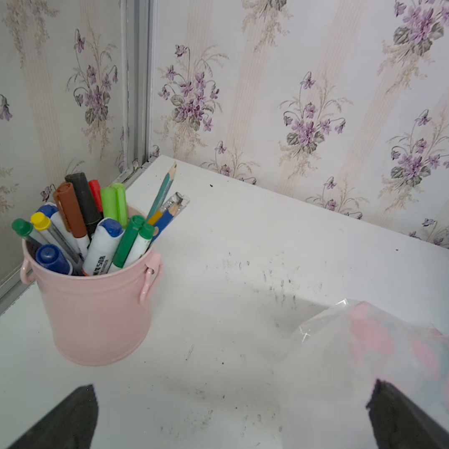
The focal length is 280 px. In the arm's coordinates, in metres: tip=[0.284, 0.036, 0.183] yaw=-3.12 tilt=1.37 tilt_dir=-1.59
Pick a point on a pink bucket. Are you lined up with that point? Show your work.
Pink bucket: at (100, 305)
Where the gripper would land if it went straight down: below the picture
Offset right in the picture ~ -0.085 m
Offset up in the picture ~ 0.095 m
Picture right, in the arm's axes = (cos(yaw), sin(yaw)) = (cos(-3.12), sin(-3.12)) = (-1.000, -0.022)
Picture up, in the arm's axes = (-sin(yaw), cos(yaw)) = (0.022, -1.000)
Move = offset right * picture right + offset up * picture up = -0.085 * (-1.000, -0.022) + 0.095 * (0.022, -1.000) = (0.087, -0.093) m
Target = tip + move = (0.284, 0.036) + (0.087, -0.093) = (0.371, -0.057) m
Distance to move = sqrt(0.087**2 + (-0.093)**2) = 0.127 m
Lined up (within 0.02 m)? 0.127 >= 0.02, so no
